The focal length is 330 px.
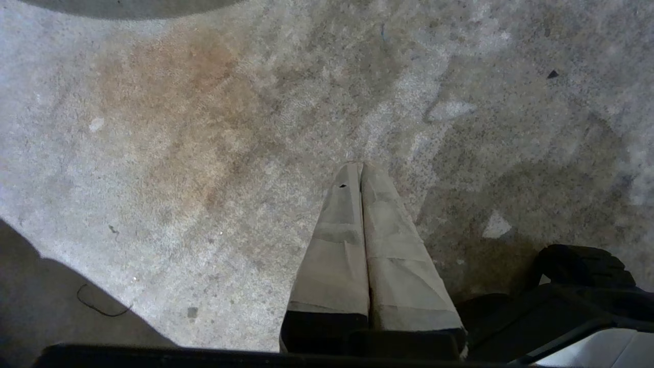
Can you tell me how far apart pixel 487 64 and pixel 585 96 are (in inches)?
5.92

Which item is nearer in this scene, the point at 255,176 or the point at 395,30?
the point at 395,30

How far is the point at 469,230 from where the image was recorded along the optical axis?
51.6cm

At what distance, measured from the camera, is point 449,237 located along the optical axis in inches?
20.47

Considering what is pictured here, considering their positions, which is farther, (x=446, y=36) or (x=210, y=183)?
(x=210, y=183)

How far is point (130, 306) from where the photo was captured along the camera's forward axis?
56.7 cm

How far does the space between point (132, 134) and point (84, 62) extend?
0.412ft

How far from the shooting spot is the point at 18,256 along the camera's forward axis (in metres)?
0.56

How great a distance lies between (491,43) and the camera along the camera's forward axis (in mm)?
463

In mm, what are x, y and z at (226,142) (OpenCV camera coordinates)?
(-155, -71, 506)

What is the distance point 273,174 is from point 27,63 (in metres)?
0.41

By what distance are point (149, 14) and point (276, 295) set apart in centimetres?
47.1

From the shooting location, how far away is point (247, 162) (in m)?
0.51

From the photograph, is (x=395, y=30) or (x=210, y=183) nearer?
(x=395, y=30)

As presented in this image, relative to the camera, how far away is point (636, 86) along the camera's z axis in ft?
1.53

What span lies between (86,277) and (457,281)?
2.051 feet

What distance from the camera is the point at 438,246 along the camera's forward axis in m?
0.52

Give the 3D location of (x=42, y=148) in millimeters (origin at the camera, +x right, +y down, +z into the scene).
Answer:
(-457, -65, 526)

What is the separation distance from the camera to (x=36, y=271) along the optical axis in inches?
22.38

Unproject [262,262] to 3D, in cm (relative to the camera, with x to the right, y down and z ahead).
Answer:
(-10.6, 11.9, 53.9)

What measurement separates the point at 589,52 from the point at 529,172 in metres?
0.18
